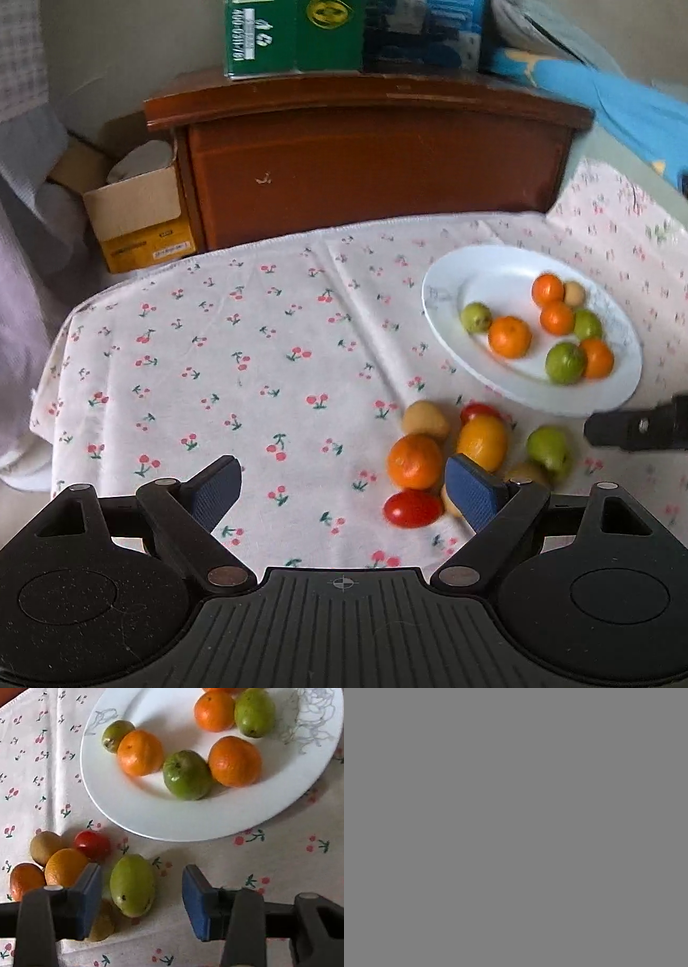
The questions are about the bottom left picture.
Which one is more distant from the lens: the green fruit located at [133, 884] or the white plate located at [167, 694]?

white plate

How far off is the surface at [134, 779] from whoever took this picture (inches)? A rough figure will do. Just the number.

10

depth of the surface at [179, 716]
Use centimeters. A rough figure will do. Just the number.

26

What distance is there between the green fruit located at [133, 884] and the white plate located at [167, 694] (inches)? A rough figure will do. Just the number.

6

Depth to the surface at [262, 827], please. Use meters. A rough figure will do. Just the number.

0.20

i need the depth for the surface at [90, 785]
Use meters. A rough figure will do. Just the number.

0.25

